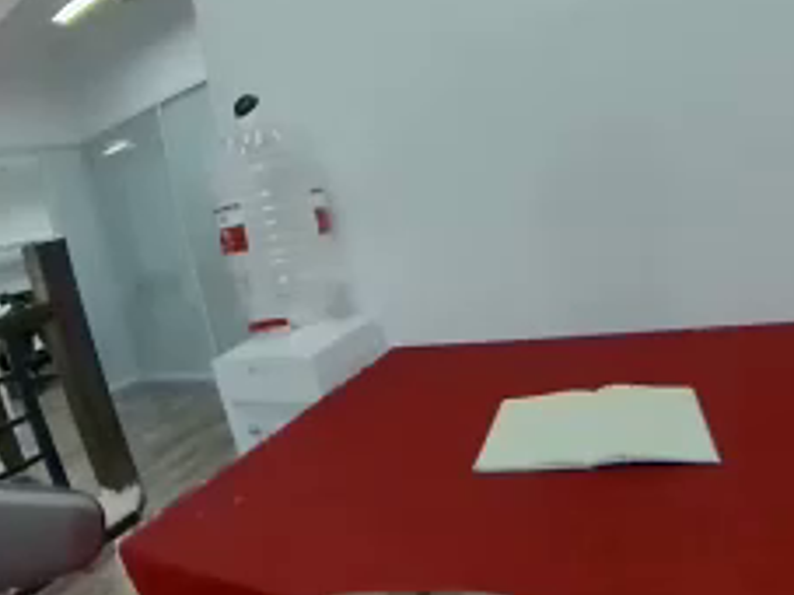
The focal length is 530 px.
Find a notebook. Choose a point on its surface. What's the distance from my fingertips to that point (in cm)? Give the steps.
Where the fingertips would meet: pixel (379, 582), depth ≈ 10.7 cm
Notebook: pixel (603, 432), depth ≈ 67.3 cm
Forward = object depth - fingertip depth = 67.3 - 10.7 = 56.6 cm
Right of the fingertips ≈ 26.1 cm
Down from the fingertips ≈ 7.8 cm
Straight-line distance = √(forward² + right² + down²) = √(56.6² + 26.1² + 7.8²) = 62.8 cm
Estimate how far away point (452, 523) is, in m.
0.559
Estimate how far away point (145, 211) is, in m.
4.449
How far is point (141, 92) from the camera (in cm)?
404.9
